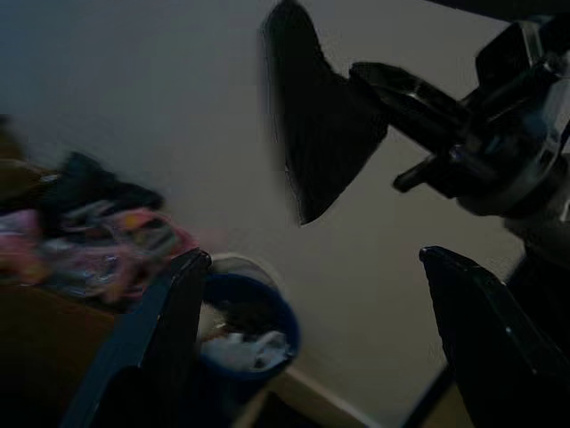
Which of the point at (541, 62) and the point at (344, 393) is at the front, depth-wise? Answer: the point at (541, 62)
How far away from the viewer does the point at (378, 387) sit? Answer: 88.5 cm
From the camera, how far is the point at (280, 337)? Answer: 86.2 cm
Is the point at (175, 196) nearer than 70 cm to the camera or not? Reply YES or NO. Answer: NO
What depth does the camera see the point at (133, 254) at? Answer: 78.2 cm
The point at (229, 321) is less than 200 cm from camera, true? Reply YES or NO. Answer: YES
